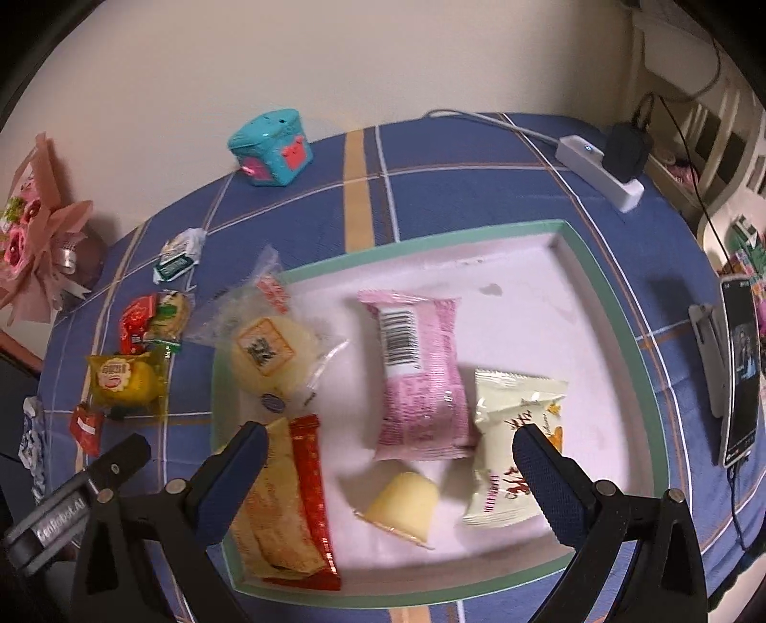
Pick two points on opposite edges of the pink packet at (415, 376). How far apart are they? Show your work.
Real size ≈ 9.7 cm
Endpoints: (408, 295), (424, 460)
Apparent size = √((424 − 408)² + (460 − 295)²) = 166 px
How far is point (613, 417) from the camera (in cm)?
15.5
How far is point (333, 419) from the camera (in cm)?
18.8
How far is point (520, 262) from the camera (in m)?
0.218
